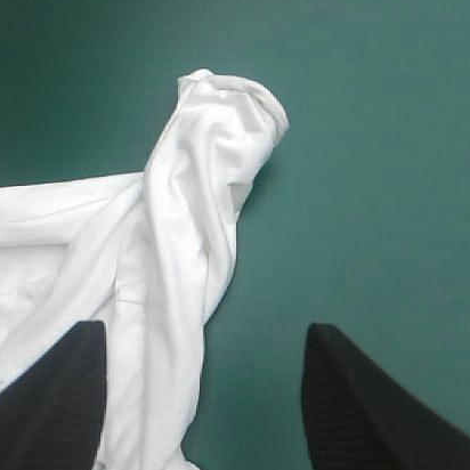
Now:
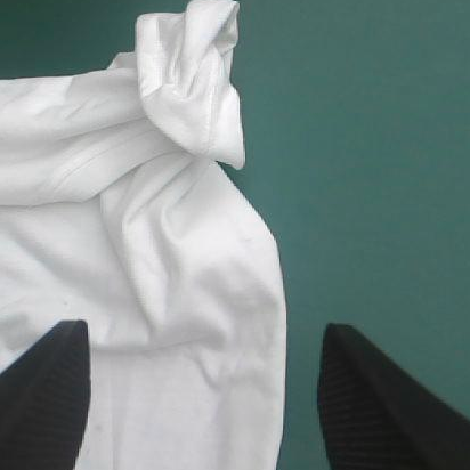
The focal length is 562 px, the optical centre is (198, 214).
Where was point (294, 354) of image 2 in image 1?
[241, 251]
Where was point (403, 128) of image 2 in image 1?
[320, 67]
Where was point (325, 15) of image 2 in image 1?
out of view
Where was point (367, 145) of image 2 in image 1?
[293, 82]
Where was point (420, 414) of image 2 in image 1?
on the gripper
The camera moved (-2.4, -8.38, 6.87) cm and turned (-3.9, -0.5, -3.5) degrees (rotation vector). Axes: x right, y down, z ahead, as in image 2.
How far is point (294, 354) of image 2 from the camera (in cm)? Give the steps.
Match in image 1: (241, 251)
Lens distortion: small
Without the rotation = (241, 251) rotated by (3.9, 0.5, 3.5) degrees = (245, 215)
Parallax in y = 215 − 354 = -139 px
Pixels from centre = 215 − 214 = 1 px
Depth = (focal length × move down − pixels from centre × move ahead) ÷ parallax = (562 × (-8.38) − 1 × 6.87) ÷ (-139) = (-4709.56 − 6.87) ÷ (-139) = -4716.43 ÷ (-139) = 33.9 cm
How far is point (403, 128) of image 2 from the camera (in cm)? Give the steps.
Match in image 1: (320, 67)
Lens distortion: small
Without the rotation = (320, 67) rotated by (3.9, 0.5, 3.5) degrees = (338, 33)
Parallax in y = 33 − 128 = -95 px
Pixels from centre = 33 − 214 = -181 px
Depth = (focal length × move down − pixels from centre × move ahead) ÷ parallax = (562 × (-8.38) − (-181) × 6.87) ÷ (-95) = (-4709.56 − (-1243.47)) ÷ (-95) = -3466.09 ÷ (-95) = 36.5 cm
